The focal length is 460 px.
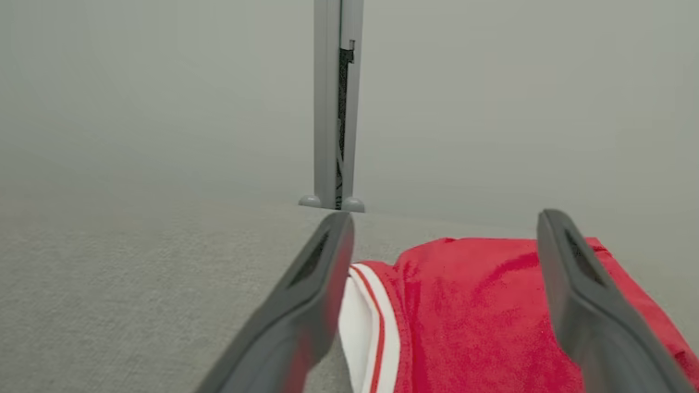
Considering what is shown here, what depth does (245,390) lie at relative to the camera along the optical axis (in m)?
0.069

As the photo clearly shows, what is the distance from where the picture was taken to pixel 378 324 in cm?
25.1

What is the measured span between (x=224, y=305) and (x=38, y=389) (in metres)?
0.100

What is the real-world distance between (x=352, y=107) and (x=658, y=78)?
15.58 inches

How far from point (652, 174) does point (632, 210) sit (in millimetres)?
61

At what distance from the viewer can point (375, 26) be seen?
523 millimetres

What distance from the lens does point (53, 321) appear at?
1.024 feet

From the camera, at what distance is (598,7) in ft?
1.562

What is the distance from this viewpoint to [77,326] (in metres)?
0.309

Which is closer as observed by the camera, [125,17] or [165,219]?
[165,219]

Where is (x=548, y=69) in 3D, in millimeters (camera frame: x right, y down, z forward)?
(246, -156, 518)

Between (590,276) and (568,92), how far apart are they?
1.722 feet

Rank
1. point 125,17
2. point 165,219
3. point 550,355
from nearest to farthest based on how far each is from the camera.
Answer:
1. point 550,355
2. point 165,219
3. point 125,17

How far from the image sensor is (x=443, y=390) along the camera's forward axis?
0.229 meters

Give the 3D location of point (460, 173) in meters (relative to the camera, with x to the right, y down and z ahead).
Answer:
(0.150, -0.030, 0.598)

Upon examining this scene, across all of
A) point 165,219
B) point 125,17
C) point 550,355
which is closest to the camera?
point 550,355

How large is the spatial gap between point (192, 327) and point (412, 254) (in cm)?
14.3

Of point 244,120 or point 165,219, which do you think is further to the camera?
point 244,120

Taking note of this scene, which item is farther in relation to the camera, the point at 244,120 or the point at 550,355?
the point at 244,120

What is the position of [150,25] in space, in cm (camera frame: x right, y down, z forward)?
(-23.1, -20.1, 55.8)

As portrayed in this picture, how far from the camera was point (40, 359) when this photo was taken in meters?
0.290

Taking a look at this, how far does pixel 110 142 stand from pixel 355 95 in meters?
0.323

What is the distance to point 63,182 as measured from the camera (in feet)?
2.222
